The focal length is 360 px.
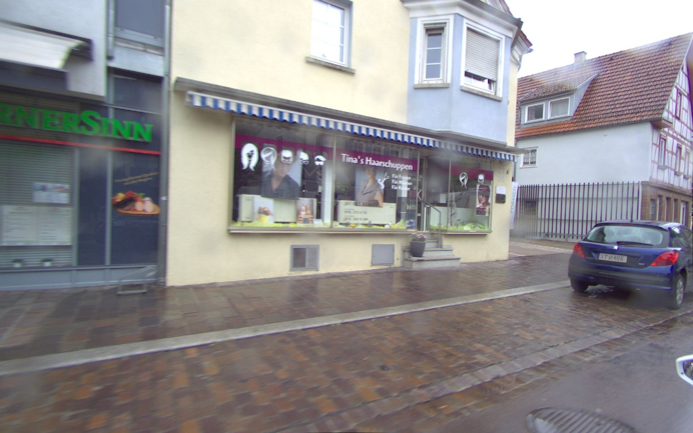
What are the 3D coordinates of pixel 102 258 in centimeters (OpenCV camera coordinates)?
(-416, 64, 598)

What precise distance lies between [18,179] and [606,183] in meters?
21.6

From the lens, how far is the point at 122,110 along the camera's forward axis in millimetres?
6083

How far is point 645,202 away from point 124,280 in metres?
21.1

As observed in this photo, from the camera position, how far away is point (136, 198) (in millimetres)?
6274

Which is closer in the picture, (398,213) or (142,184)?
(142,184)

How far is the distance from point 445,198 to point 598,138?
43.9 ft

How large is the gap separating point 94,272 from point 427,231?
7.68m

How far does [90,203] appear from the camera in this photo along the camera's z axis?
19.4 feet

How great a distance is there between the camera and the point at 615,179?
17.1 metres

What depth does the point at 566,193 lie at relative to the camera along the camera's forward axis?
61.8 feet

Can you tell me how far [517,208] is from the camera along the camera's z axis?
20.9 metres

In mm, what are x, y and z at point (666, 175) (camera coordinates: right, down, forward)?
(16831, -2229, 18839)

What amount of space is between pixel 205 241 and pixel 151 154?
1754mm

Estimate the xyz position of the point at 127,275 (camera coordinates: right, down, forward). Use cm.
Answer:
(-388, 95, 624)

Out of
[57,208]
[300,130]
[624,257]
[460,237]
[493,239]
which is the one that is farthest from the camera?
[493,239]

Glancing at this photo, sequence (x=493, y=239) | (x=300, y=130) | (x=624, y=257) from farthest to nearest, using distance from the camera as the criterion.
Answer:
(x=493, y=239), (x=300, y=130), (x=624, y=257)

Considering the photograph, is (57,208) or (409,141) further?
(409,141)

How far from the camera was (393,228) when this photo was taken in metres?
8.77

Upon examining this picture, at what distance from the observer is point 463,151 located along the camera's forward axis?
984cm

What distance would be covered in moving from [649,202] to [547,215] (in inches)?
174

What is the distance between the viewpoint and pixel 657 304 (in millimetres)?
6162

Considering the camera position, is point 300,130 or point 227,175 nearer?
point 227,175
